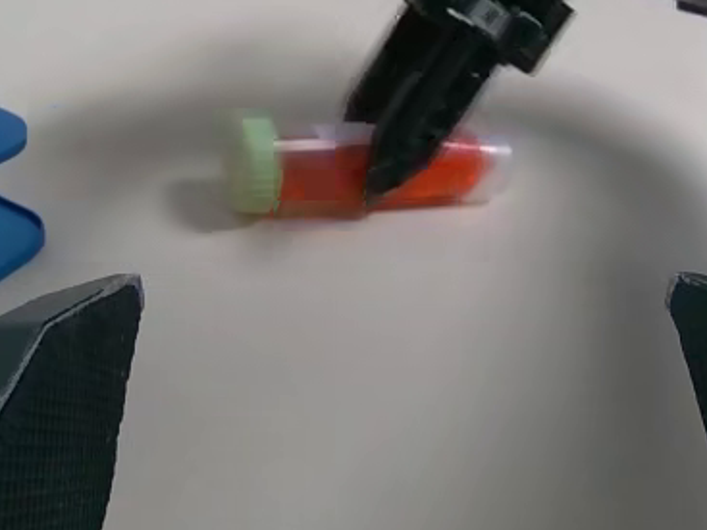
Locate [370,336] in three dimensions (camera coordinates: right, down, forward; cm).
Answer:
(0.5, 2.3, 24.8)

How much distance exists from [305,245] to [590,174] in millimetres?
155

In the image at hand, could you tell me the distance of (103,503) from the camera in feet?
0.28

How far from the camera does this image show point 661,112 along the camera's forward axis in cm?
43.3

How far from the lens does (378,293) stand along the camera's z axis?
0.27 m

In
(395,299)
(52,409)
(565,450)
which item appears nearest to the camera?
(52,409)

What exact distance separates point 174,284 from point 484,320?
0.10 metres

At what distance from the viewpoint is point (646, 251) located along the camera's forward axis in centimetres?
31.5

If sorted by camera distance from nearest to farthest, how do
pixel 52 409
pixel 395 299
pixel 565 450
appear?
pixel 52 409 < pixel 565 450 < pixel 395 299

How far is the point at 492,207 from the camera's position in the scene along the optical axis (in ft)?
1.05

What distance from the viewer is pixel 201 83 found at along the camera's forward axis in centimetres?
36.0

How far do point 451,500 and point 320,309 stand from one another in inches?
3.06

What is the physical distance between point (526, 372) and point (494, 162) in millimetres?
108

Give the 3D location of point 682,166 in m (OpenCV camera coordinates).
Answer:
(0.164, -0.049, 0.382)

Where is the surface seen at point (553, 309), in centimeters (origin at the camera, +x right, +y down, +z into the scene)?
(7.1, 1.6, 27.5)

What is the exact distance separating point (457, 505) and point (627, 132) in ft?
0.88

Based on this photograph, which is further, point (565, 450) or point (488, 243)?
point (488, 243)

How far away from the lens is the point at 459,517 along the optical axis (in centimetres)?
20.0

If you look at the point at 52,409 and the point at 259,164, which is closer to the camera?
the point at 52,409

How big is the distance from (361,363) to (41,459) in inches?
6.71

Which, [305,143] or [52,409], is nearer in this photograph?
[52,409]

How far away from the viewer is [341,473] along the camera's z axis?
204mm

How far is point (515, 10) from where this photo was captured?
0.858ft
